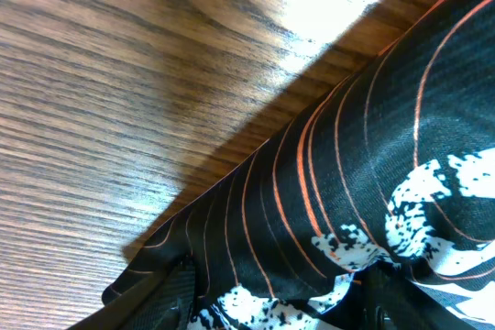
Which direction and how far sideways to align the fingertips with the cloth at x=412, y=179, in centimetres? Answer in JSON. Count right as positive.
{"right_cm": 3.1}

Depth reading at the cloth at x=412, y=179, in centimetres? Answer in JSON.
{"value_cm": 6.8}

